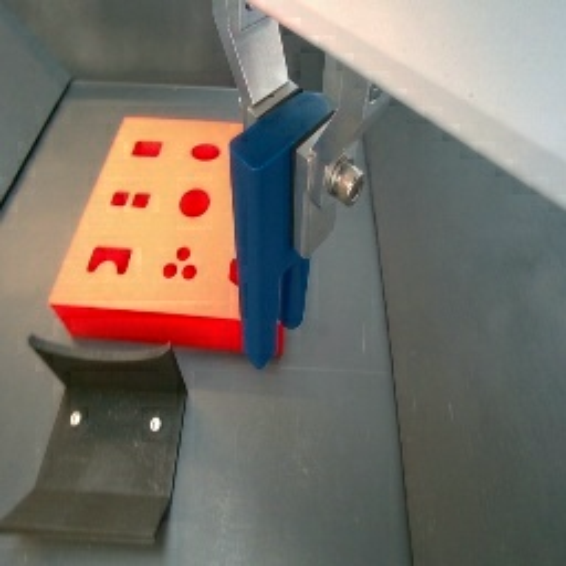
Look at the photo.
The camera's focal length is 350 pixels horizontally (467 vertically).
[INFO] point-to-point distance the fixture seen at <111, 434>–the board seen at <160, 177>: 0.221 metres.
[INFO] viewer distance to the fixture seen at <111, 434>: 0.317 metres.
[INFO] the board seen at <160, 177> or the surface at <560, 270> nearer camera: The surface at <560, 270>.
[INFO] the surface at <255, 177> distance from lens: 0.112 metres.
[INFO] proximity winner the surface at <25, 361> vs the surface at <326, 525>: The surface at <326, 525>.
